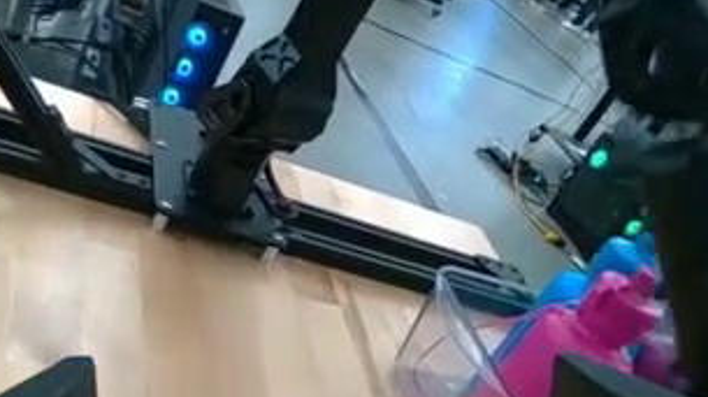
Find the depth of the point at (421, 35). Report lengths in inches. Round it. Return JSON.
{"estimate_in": 217}
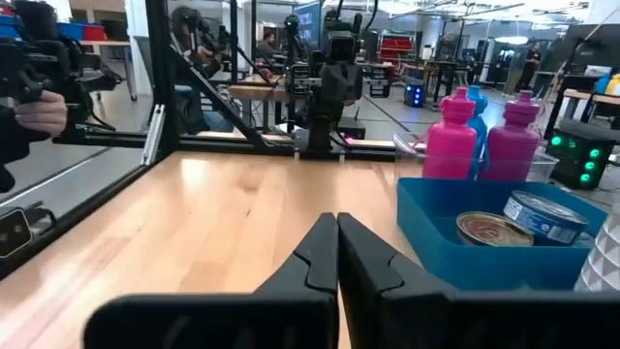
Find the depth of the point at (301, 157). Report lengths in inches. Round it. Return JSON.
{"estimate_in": 29}
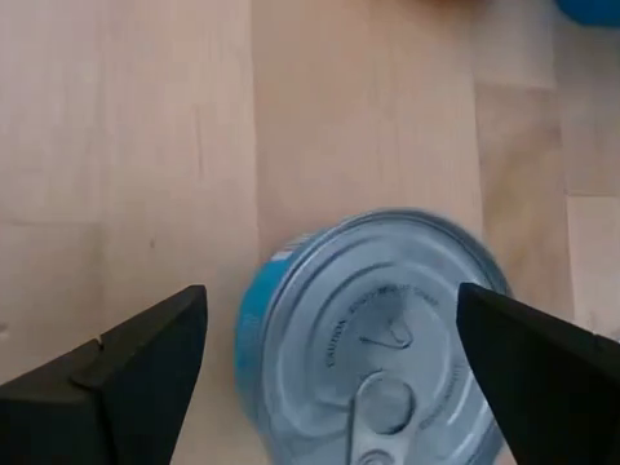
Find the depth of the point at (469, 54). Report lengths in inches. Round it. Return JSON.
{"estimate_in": 7}
